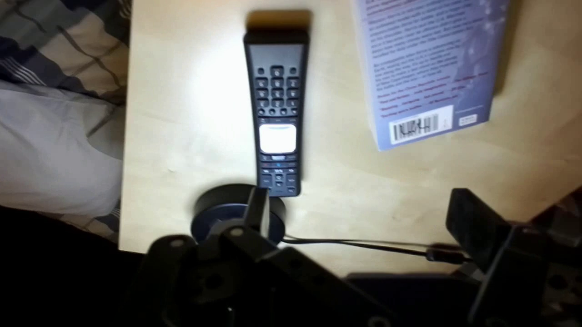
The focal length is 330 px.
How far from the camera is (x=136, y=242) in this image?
18.72 inches

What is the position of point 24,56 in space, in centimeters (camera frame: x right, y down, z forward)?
(-57.8, -23.2, 71.8)

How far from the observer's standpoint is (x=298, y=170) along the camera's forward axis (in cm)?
35.3

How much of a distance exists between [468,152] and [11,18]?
85.0cm

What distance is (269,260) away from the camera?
0.092 m

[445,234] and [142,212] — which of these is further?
[445,234]

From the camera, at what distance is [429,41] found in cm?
25.2

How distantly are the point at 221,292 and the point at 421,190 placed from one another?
37.1 cm

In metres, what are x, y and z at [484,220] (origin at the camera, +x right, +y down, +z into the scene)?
(0.074, 0.022, 0.130)

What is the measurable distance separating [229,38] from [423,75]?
162 millimetres

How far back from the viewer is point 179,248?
0.104m

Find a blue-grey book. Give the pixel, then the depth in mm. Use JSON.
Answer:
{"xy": [432, 68], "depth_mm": 269}

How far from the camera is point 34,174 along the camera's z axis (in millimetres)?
815

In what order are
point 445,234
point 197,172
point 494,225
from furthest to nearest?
1. point 445,234
2. point 197,172
3. point 494,225

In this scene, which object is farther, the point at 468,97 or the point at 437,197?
the point at 437,197

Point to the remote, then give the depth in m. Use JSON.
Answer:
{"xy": [278, 97], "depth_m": 0.286}

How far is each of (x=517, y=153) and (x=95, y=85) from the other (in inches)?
32.82

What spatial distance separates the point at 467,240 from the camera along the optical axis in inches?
5.59

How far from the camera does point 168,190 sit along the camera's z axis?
0.401 m
